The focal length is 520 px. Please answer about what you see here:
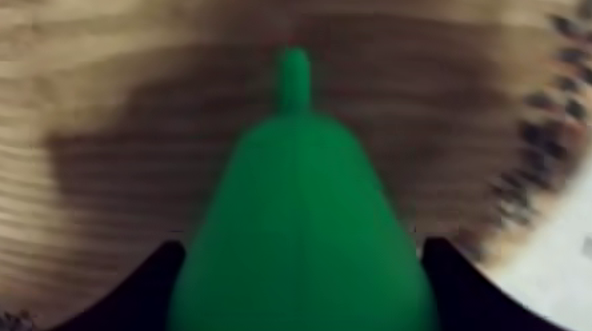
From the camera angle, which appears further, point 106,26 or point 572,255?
point 572,255

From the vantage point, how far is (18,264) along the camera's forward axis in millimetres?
156

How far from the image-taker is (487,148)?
0.468 ft

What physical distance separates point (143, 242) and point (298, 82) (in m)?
0.071

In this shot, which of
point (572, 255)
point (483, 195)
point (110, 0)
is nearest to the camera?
point (110, 0)

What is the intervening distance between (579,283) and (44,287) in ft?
0.655

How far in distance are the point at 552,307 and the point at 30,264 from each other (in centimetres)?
19.6

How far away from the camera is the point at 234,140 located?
0.144 m

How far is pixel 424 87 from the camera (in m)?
0.137

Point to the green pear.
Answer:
(299, 191)

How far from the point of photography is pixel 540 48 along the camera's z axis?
0.129 metres

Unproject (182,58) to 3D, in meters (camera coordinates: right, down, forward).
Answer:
(-0.030, -0.028, 0.133)

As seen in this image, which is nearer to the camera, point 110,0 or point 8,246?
point 110,0

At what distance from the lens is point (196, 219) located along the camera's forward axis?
154 mm

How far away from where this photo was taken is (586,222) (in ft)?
0.546

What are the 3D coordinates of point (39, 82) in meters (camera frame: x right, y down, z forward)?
(-0.073, -0.023, 0.133)

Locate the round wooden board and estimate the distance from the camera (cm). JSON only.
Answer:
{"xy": [62, 64], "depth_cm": 13.2}

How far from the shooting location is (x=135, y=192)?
15.0 cm

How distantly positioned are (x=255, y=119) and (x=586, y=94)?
0.096 m
